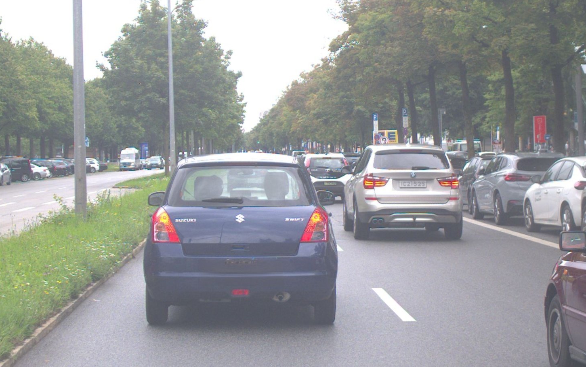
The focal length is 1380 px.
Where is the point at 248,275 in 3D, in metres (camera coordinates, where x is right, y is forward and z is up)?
(-0.36, 11.06, -0.73)

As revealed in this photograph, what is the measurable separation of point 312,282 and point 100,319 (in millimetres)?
2672

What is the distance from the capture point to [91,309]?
13.4m

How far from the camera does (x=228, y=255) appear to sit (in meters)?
11.1

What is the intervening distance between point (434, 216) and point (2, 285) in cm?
1147

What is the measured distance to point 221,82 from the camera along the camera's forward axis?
238ft

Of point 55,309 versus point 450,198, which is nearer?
point 55,309

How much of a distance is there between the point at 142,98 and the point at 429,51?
2099 centimetres

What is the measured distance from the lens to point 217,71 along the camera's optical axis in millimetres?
72729

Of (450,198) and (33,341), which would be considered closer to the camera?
(33,341)

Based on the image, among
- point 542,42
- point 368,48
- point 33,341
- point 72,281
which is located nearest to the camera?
point 33,341

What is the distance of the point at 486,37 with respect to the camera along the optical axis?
143ft

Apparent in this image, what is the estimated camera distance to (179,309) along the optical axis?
11.1 m

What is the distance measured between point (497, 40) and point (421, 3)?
317 inches

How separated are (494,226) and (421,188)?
5458 millimetres

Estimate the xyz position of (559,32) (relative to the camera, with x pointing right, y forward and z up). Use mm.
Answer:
(6899, 36009, 3865)

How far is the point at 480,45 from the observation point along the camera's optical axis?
146 feet

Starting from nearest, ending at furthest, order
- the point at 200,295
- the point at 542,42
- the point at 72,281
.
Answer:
the point at 200,295, the point at 72,281, the point at 542,42

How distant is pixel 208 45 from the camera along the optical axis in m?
72.3

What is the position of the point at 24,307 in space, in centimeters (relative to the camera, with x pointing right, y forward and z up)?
(-213, 1090, -97)

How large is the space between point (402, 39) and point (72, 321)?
4739 centimetres

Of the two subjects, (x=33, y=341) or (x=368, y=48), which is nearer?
(x=33, y=341)

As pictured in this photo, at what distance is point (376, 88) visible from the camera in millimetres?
75847
